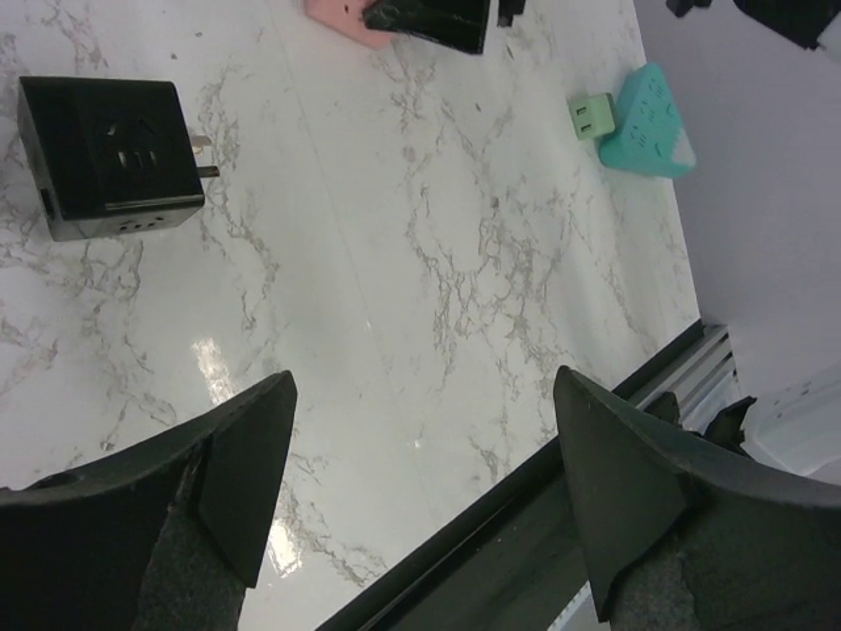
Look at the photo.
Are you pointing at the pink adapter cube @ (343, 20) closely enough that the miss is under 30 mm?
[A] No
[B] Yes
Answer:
[A]
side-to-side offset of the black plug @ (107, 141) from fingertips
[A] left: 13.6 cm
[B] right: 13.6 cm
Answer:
[A]
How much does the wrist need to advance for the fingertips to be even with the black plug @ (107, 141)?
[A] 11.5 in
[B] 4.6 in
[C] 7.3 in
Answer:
[B]
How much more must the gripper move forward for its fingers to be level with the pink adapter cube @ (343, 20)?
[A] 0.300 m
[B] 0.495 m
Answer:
[A]
